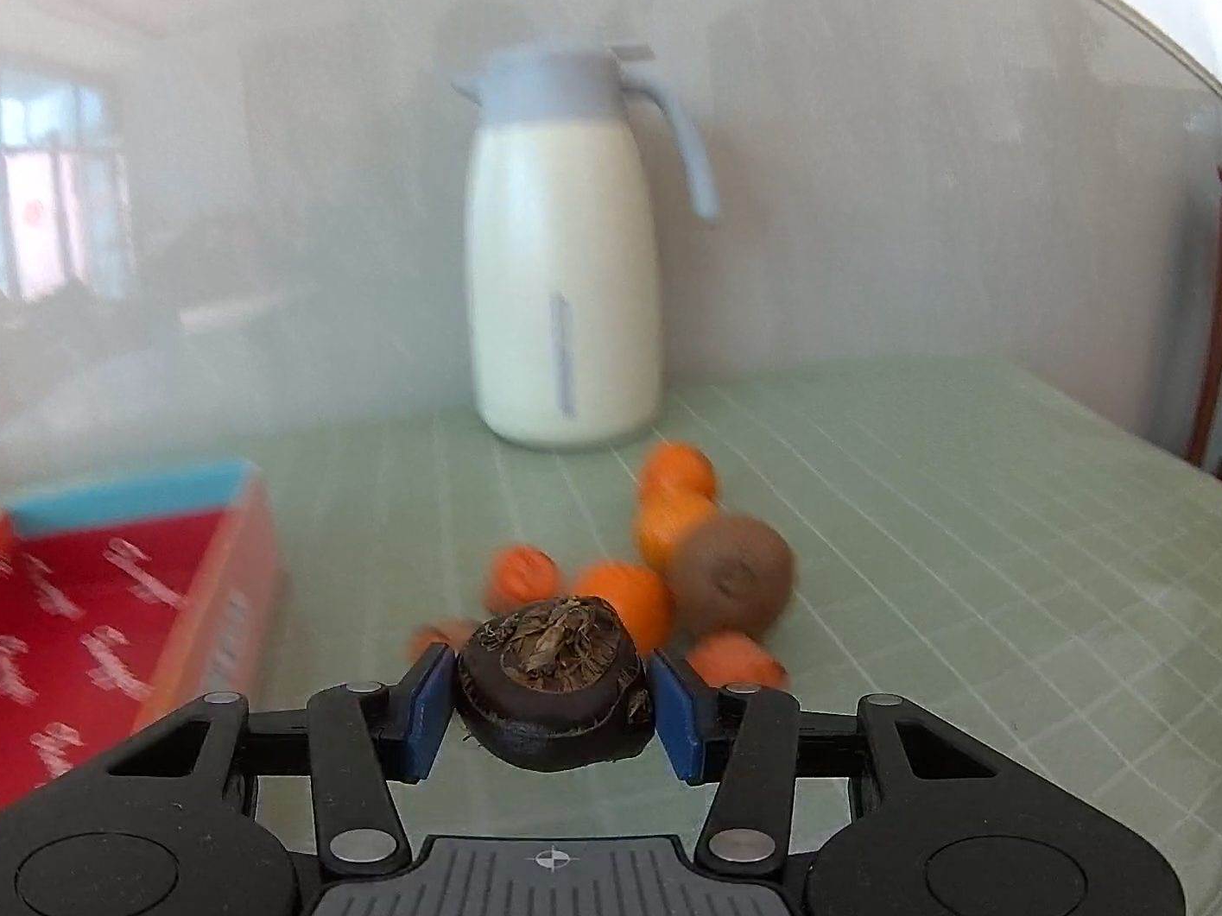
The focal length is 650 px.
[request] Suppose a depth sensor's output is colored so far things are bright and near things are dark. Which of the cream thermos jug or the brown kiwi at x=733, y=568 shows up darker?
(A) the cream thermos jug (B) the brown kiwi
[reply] (B) the brown kiwi
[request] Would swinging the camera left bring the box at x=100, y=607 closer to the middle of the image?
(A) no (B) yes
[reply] (B) yes
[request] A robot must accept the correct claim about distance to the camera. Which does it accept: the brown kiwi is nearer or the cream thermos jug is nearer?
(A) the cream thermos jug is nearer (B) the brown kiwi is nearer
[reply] (B) the brown kiwi is nearer
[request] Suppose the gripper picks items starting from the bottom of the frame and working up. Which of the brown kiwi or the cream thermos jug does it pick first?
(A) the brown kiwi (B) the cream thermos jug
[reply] (A) the brown kiwi
